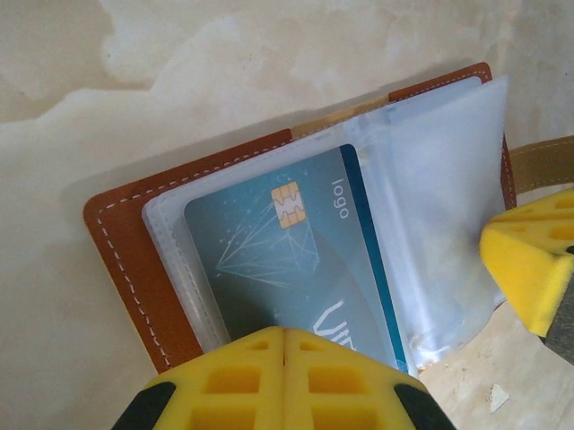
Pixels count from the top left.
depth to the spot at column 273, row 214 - 9.2 cm
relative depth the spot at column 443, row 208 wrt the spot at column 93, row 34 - 4.5 cm
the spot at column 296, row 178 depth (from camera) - 9.5 cm
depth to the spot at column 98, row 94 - 8.5 cm
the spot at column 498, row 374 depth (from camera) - 16.2 cm
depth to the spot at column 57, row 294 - 8.2 cm
